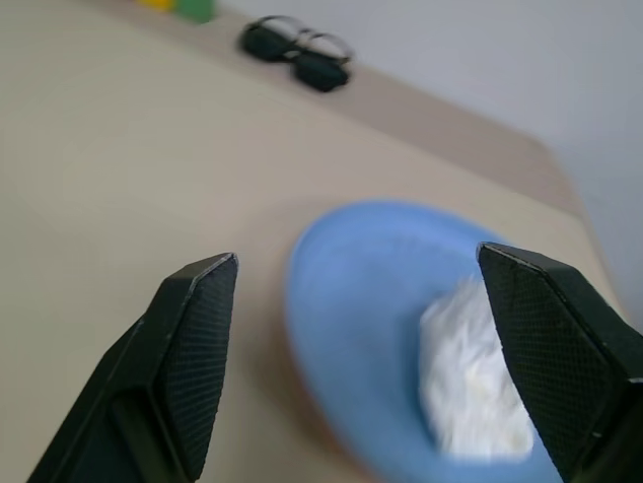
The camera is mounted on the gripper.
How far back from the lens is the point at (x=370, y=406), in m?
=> about 0.173 m
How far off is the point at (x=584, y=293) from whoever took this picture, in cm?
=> about 7.0 cm
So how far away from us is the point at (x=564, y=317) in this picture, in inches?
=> about 2.7 in
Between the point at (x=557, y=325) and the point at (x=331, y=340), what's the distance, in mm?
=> about 130 mm
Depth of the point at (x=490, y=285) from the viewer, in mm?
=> about 96 mm
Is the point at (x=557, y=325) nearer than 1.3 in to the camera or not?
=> nope
